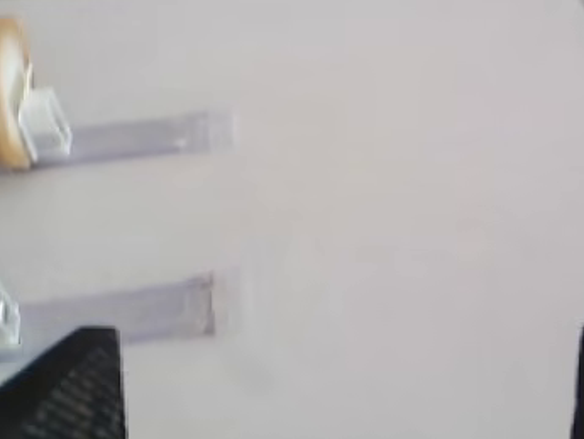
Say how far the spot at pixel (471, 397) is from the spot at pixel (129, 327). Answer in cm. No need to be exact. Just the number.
18
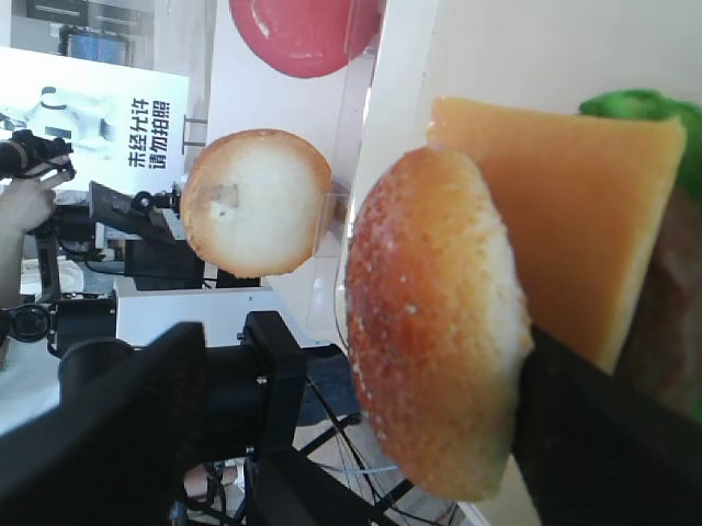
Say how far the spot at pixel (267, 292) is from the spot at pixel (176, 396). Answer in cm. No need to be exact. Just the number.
90
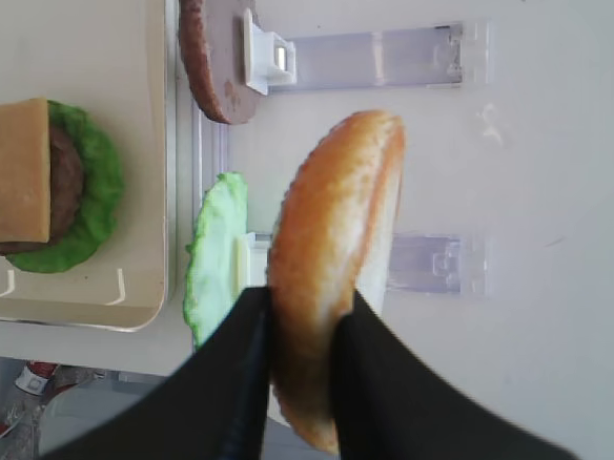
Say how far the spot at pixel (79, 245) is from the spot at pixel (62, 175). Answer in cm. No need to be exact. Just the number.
5
